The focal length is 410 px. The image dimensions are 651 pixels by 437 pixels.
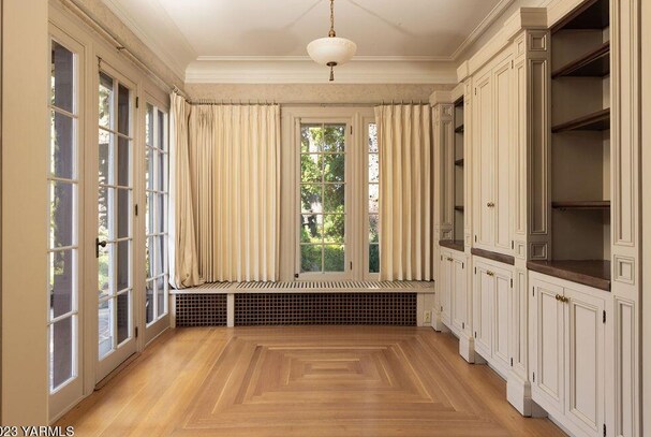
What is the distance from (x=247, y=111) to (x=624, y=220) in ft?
12.0

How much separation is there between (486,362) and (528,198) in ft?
5.03

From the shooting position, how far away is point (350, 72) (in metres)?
4.51

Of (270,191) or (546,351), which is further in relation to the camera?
(270,191)

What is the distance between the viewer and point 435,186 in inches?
165

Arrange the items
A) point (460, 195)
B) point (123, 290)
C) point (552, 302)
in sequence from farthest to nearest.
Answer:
point (460, 195) → point (123, 290) → point (552, 302)

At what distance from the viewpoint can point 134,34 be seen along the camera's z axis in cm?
330

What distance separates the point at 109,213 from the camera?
297cm

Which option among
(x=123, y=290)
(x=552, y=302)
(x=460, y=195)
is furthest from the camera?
(x=460, y=195)

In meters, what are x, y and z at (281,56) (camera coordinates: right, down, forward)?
(-0.46, -1.67, 4.25)

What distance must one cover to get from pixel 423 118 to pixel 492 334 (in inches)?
97.6

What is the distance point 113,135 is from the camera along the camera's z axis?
301 cm

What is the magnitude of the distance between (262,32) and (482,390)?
3.41m

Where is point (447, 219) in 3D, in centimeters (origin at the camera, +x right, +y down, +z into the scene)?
(123, 1, 415)

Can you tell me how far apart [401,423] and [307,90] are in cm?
348

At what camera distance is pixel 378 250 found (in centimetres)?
464

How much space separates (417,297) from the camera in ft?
14.1

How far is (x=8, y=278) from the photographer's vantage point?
1.06 meters

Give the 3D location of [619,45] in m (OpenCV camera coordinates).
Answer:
(1.27, -0.75, 1.81)

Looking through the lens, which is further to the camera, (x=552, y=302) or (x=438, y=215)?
(x=438, y=215)

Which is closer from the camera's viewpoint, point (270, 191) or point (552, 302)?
point (552, 302)

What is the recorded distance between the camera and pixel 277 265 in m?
4.51

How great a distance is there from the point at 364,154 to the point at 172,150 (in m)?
2.04
